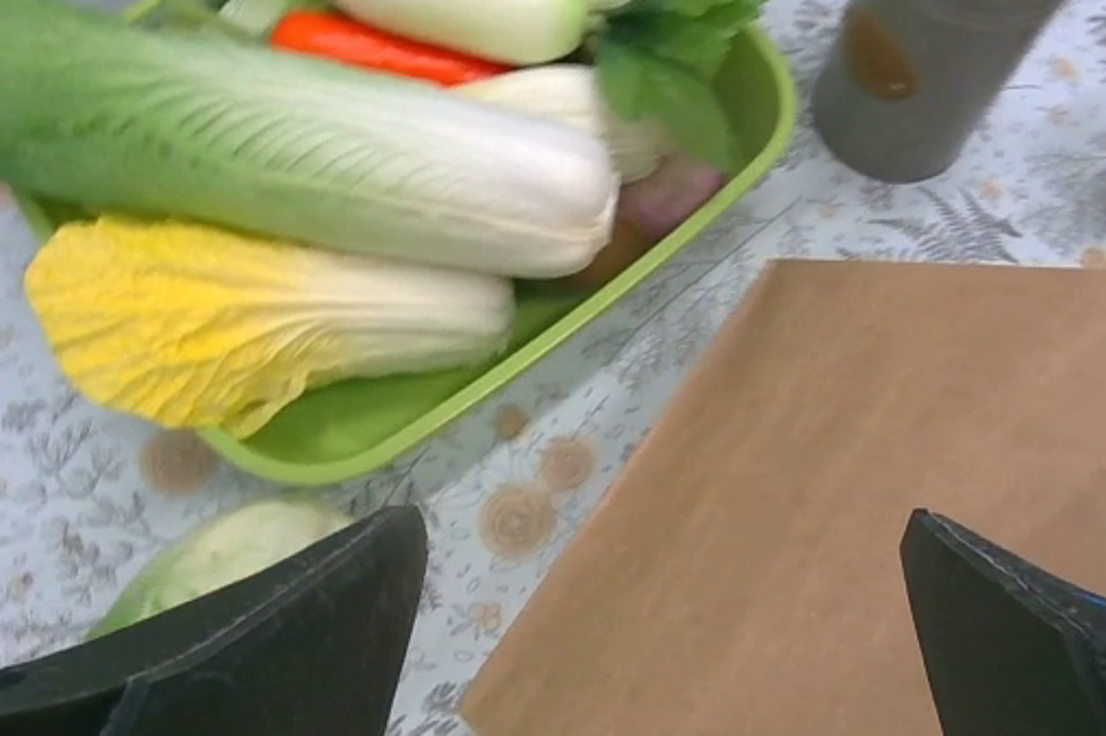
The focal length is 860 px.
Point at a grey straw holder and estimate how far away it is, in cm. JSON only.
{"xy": [928, 51], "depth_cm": 43.0}
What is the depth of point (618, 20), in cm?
41.1
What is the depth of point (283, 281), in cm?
37.5
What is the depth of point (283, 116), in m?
0.342
